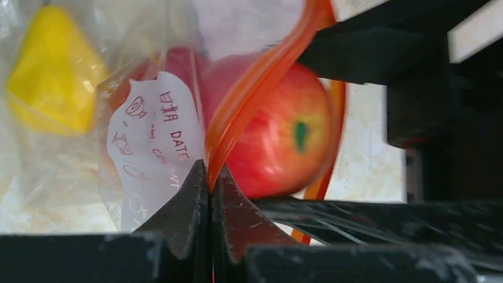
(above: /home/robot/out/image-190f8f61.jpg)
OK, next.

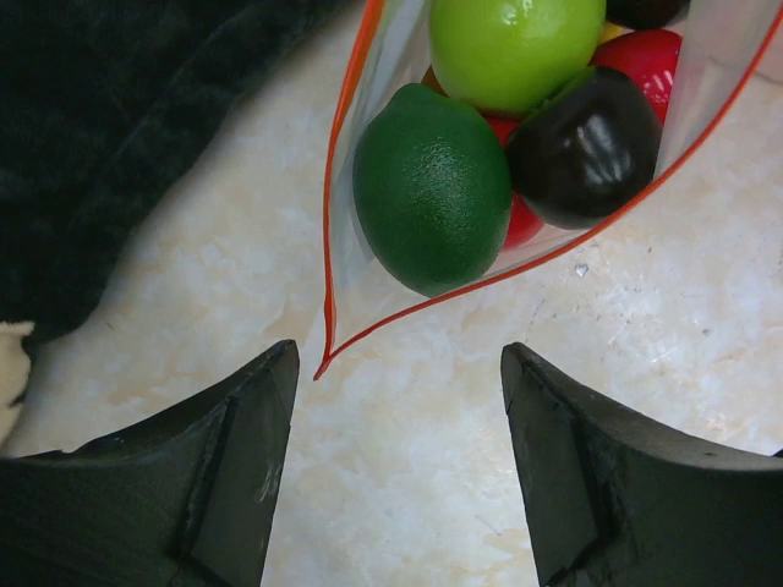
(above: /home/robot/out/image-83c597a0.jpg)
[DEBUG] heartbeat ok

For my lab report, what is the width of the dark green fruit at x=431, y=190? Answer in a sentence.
The physical width of the dark green fruit at x=431, y=190 comes out to 7.1 cm.

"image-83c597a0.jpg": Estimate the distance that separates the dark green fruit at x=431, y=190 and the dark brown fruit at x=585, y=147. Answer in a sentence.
The direct distance between the dark green fruit at x=431, y=190 and the dark brown fruit at x=585, y=147 works out to 6.0 cm.

